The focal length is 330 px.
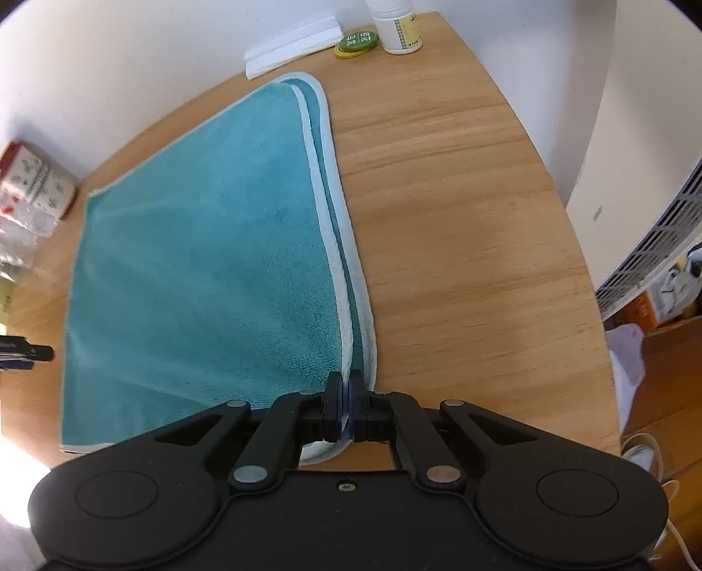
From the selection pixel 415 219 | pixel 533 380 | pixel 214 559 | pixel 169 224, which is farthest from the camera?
pixel 169 224

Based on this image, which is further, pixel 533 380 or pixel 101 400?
pixel 101 400

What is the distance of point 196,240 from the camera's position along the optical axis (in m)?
0.238

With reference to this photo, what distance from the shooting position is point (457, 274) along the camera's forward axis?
173 mm

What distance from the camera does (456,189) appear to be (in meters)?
0.187

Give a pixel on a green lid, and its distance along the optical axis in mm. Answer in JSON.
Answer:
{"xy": [357, 41], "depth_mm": 252}

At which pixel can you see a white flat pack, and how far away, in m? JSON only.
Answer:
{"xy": [292, 46], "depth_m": 0.286}

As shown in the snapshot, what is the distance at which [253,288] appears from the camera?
0.197m

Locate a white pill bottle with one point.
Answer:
(399,25)

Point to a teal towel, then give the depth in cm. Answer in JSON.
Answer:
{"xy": [206, 245], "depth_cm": 23.2}

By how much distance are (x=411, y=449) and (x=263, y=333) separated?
128 millimetres

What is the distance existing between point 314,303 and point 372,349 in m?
0.043

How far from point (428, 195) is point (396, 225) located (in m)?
0.029

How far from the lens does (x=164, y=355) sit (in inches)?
7.63

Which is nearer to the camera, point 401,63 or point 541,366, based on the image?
point 541,366

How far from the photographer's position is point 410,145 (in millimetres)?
207

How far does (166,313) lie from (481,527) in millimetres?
241

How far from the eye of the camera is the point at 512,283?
0.161 metres

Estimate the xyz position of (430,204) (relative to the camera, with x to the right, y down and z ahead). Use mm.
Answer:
(47, -63, 190)

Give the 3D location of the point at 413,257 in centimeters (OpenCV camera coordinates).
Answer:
(3.4, -2.8, 18.4)

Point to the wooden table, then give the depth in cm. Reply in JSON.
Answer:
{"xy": [460, 220], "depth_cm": 18.1}

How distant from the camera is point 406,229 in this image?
0.190 meters
